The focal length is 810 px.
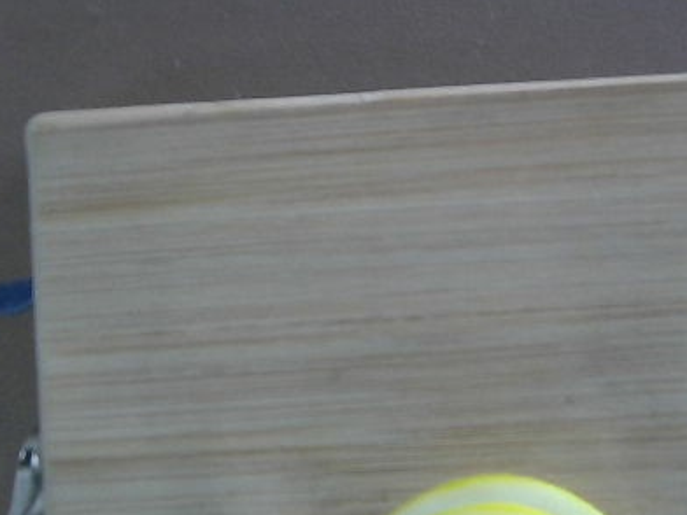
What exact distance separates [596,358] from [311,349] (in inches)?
2.09

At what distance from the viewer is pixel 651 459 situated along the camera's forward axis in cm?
14.8

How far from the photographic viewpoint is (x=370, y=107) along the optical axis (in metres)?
0.151

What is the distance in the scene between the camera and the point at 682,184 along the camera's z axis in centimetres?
14.4

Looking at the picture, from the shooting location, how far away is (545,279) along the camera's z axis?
5.82 inches

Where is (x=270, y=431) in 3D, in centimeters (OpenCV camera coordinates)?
(-1.3, 3.2, 15.5)

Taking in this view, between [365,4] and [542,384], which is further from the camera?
[365,4]

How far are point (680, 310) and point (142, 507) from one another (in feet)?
0.349

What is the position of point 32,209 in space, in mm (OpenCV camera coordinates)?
(-58, -9, 159)

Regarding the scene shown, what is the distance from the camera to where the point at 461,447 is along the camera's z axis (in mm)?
151

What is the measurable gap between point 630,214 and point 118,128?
0.318 feet

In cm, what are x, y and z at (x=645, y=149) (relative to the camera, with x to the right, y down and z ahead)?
(5.6, -2.0, 14.5)

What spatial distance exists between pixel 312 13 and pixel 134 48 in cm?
3.9

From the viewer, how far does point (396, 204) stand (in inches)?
5.93

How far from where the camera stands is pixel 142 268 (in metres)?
0.156

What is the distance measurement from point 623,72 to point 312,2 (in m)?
0.067

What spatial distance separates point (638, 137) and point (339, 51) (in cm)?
6.5

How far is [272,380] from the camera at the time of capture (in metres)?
0.154

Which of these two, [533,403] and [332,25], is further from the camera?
[332,25]

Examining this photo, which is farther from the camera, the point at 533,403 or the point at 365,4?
the point at 365,4

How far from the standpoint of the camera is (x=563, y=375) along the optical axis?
5.85 inches
